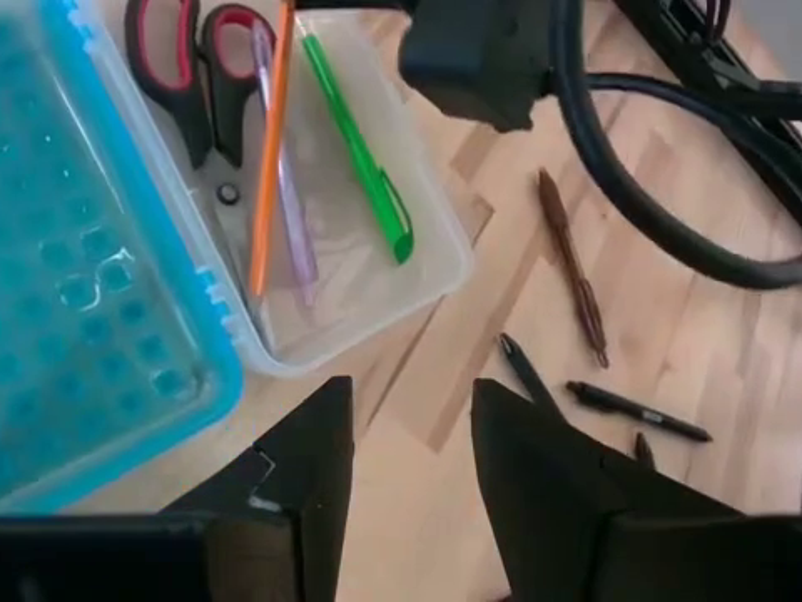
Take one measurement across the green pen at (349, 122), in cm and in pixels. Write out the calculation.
True span ≈ 14.0 cm
Edge pixels: (309, 34), (410, 257)
Span in pixels = √((410 - 309)² + (257 - 34)²) = 245 px
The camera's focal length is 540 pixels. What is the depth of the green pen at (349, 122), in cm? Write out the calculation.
Depth = focal length · true span / span in pixels = 540 · 14.0 / 245 = 30.9 cm
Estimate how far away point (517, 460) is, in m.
0.08
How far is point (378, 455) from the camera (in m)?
0.28
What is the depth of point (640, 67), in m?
0.48
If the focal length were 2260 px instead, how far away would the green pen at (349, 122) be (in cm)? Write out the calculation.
Depth = focal length · true span / span in pixels = 2260 · 14.0 / 245 = 129.1 cm
